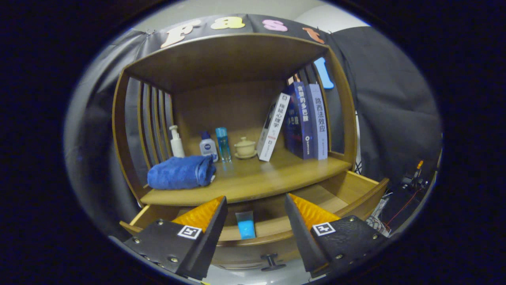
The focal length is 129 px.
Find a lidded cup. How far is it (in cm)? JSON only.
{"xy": [245, 148], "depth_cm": 46.1}
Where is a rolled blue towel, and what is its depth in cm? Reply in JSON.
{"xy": [181, 172], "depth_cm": 25.2}
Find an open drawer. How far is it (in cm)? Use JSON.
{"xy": [355, 190], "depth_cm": 23.2}
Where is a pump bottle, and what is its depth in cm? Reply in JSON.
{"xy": [176, 142], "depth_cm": 40.9}
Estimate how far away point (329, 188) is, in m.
0.334
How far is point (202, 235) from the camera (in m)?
0.064
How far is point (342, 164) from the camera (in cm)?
27.6
